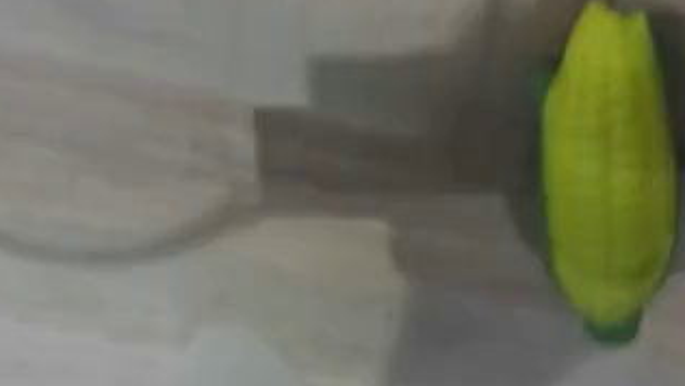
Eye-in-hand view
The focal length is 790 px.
1. Could you estimate how far the vegetable located at (605, 163) is from the camera?
19.2 cm.
2. For my depth test, please say which of the spot at pixel (410, 280) and the spot at pixel (647, 81) is the farther object.
The spot at pixel (410, 280).
3. Checking: how far is the spot at pixel (94, 374) from my camera right now?
26.0 cm.
4. I want to know how far the spot at pixel (638, 282) is from the camera.
20.6 cm.
5. distance from camera to the spot at pixel (432, 228)?
23.2 cm.
6. what is distance of the spot at pixel (553, 5) to the camera
20.4 cm.
7. Work out how far the spot at pixel (629, 287) is from the camera's viewpoint.
20.6 cm.
